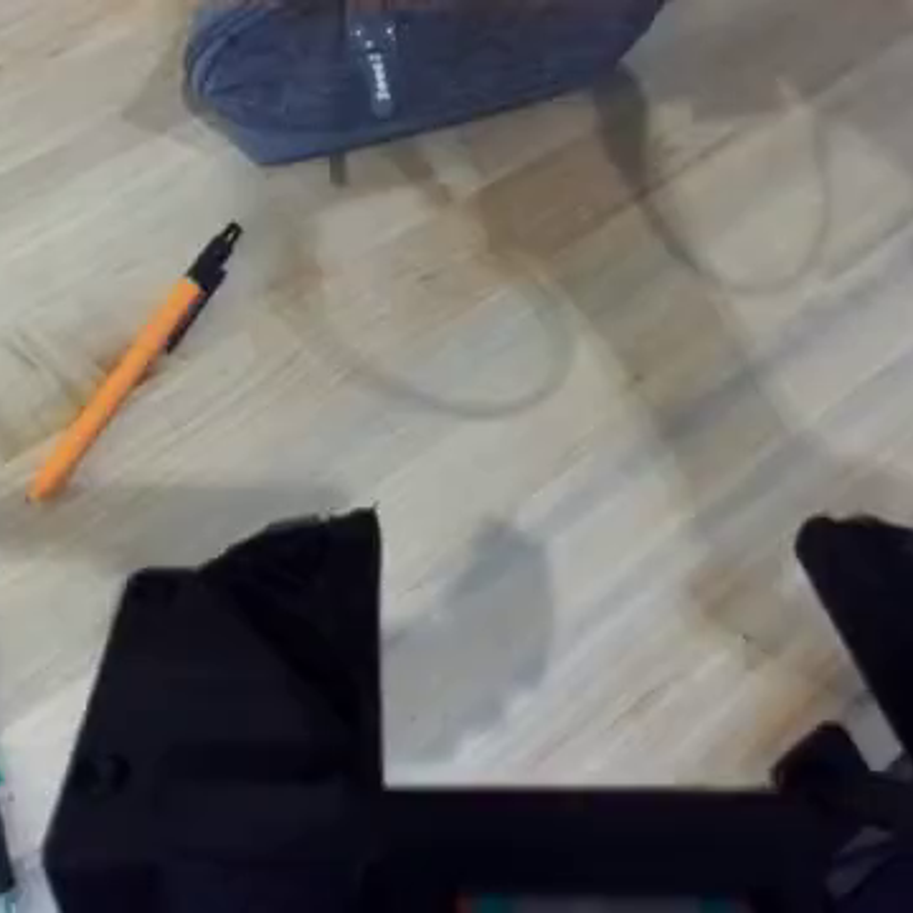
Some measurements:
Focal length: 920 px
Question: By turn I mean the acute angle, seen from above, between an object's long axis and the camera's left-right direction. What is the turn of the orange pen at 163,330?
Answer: Approximately 58°.

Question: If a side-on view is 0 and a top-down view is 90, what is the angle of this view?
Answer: Approximately 69°.

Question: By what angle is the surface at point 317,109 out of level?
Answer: Approximately 71°.

